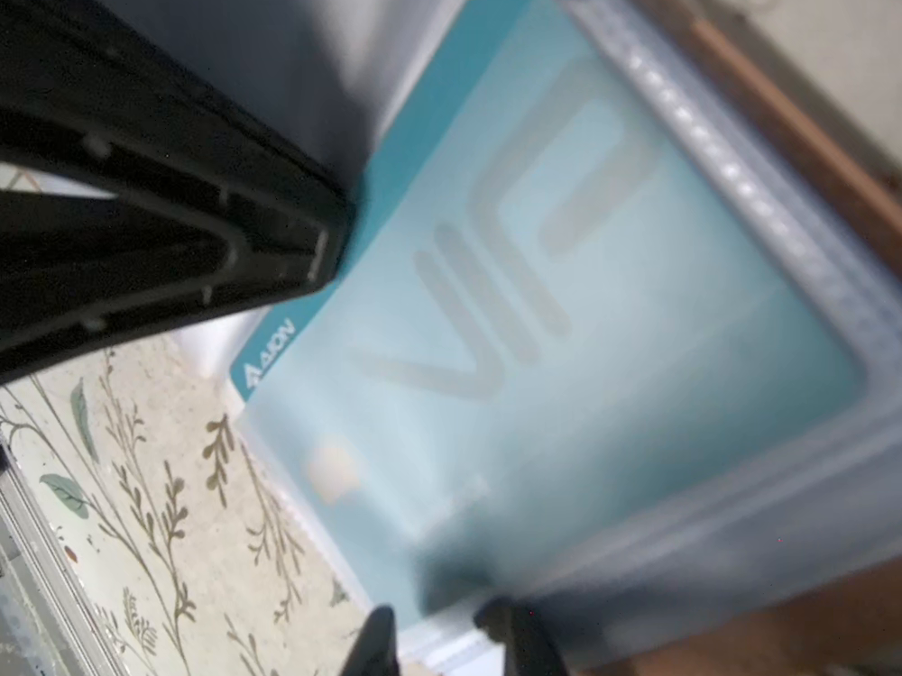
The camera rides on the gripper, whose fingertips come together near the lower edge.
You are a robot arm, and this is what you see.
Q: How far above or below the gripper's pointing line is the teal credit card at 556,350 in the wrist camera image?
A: Looks like 1.9 inches up.
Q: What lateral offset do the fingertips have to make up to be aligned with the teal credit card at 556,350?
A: 0.5 inches to the right, more or less.
